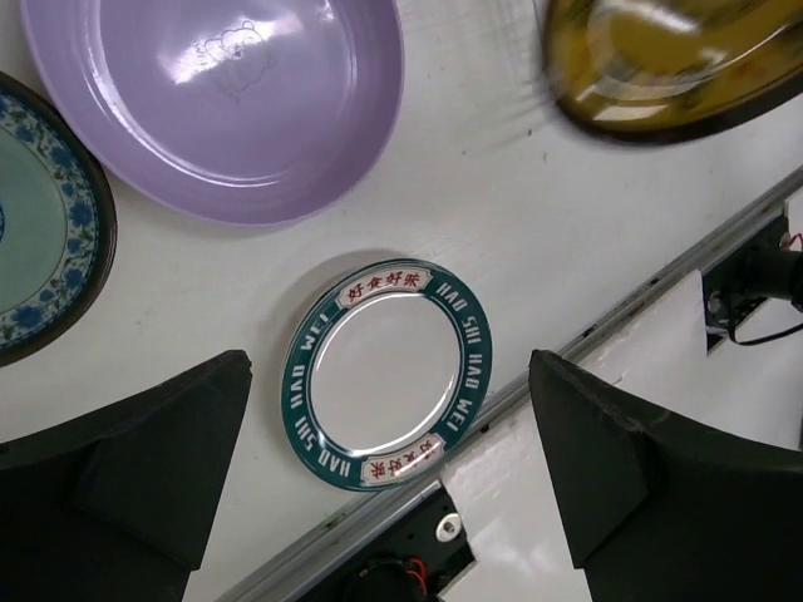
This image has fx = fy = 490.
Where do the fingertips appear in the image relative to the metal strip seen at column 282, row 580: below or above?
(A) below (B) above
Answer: (B) above
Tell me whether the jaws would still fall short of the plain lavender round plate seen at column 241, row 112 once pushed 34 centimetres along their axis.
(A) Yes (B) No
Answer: (B) No
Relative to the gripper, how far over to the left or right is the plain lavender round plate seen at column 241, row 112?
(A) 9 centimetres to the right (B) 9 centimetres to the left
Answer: (B) 9 centimetres to the left
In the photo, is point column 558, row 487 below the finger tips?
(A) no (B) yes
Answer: (B) yes
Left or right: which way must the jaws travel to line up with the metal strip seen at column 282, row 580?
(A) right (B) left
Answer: (B) left
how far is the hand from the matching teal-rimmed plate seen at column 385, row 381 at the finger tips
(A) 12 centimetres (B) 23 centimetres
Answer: (B) 23 centimetres
